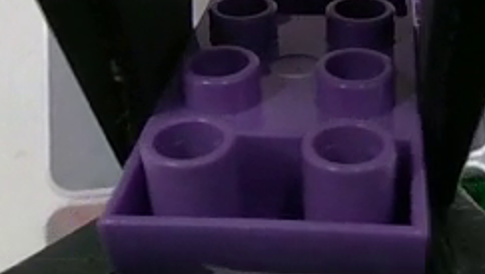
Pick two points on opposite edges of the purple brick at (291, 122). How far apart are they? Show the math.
Actual span ≈ 3.1 cm
Endpoints: (148, 122), (418, 122)
Apparent span = 418 − 148 = 270 px
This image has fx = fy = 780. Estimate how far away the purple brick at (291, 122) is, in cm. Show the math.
Distance from the camera = focal length × actual span ÷ apparent span = 780 × 3.1 ÷ 270 = 9.0 cm
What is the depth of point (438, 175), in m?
0.10
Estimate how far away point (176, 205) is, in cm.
8.2
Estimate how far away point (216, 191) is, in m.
0.08
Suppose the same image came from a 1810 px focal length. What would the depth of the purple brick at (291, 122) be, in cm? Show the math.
Distance from the camera = focal length × actual span ÷ apparent span = 1810 × 3.1 ÷ 270 = 20.8 cm
